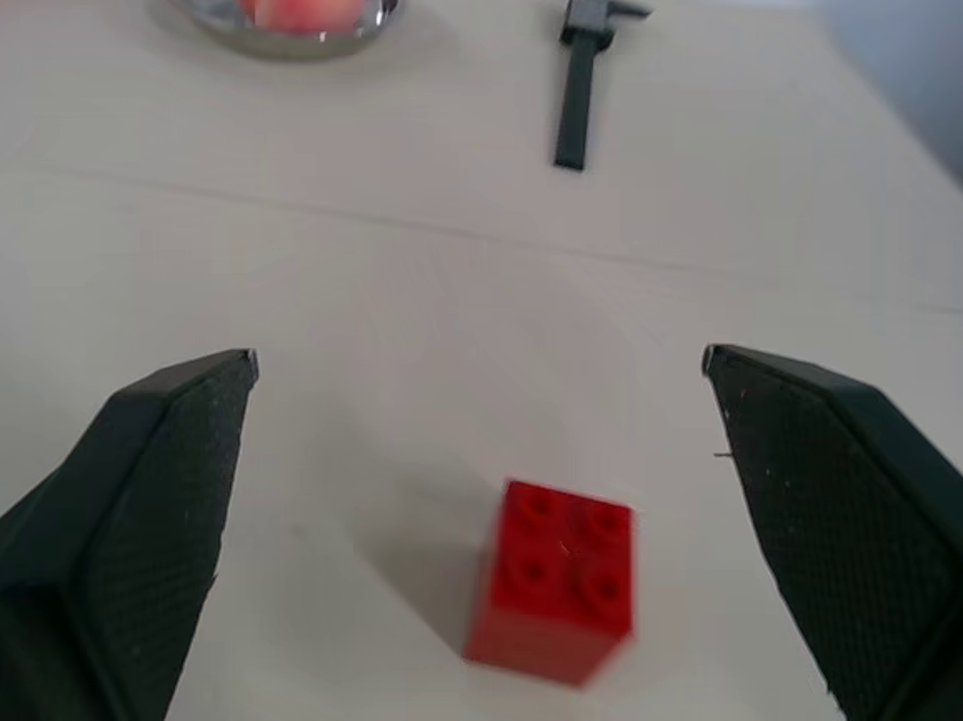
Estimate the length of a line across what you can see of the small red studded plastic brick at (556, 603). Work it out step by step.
Actual size ≈ 4.4 cm
Edges: (540, 675), (582, 497)
Size in pixels = √((582 − 540)² + (675 − 497)²) = 183 px
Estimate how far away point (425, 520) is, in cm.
19.0
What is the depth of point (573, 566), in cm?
14.7
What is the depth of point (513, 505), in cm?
15.7
